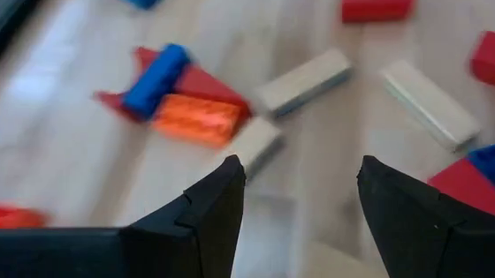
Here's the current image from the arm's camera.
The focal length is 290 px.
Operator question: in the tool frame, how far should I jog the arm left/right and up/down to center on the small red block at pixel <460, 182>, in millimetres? Right by 94 mm and down by 30 mm.
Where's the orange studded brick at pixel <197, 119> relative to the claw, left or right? Left.
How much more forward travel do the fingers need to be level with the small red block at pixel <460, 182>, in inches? Approximately 1.6 in.
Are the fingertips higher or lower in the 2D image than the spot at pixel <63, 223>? Higher.
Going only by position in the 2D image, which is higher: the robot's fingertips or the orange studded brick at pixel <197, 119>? The orange studded brick at pixel <197, 119>.
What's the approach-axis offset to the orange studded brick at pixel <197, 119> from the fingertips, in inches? Approximately 4.3 in.
